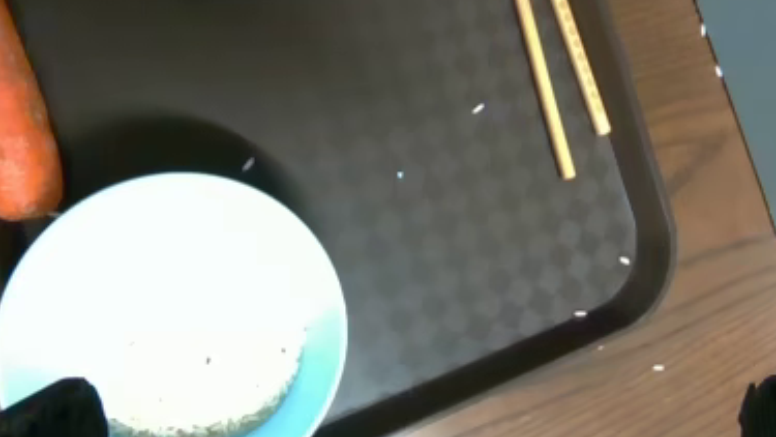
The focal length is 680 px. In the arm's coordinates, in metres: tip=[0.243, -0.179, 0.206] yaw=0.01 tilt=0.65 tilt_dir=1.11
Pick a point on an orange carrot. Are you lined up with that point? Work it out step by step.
Orange carrot: pixel (1, 104)
Spot straight below the gripper: (269, 304)
Offset right in the image ≈ -0.101 m
Offset up in the image ≈ 0.074 m
Image right, in the arm's axes = (cos(yaw), sin(yaw)) = (cos(0.01), sin(0.01)) = (1.000, 0.010)
Image up, in the arm's axes = (-sin(yaw), cos(yaw)) = (-0.010, 1.000)
Move = offset right × image right + offset up × image up = -0.101 × (1.000, 0.010) + 0.074 × (-0.010, 1.000) = (-0.102, 0.073) m
New position = tip + move = (0.243, -0.179) + (-0.102, 0.073) = (0.141, -0.106) m
Length of the move = √((-0.102)² + 0.073²) = 0.125 m
Lined up (within 0.02 m)? 0.125 ≥ 0.02, so no
